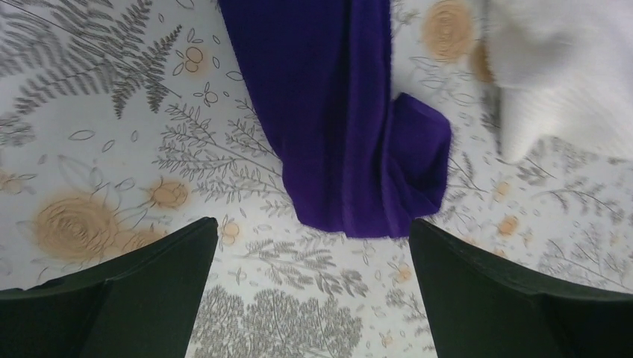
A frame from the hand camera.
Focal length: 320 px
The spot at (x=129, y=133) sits 18.1 centimeters from the camera.
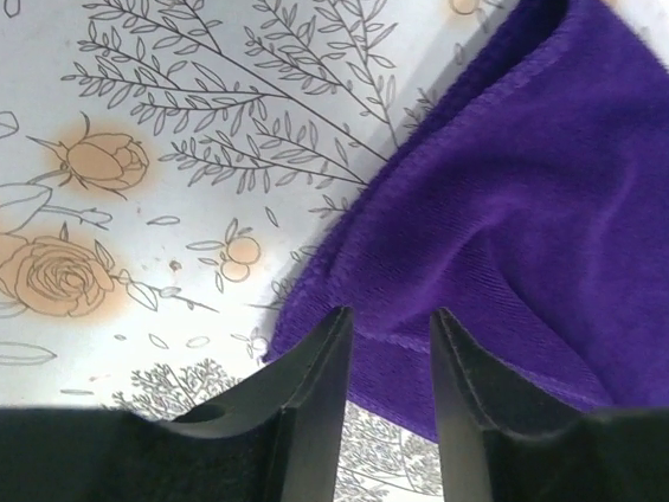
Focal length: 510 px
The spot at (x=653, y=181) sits 16.7 centimeters from the camera.
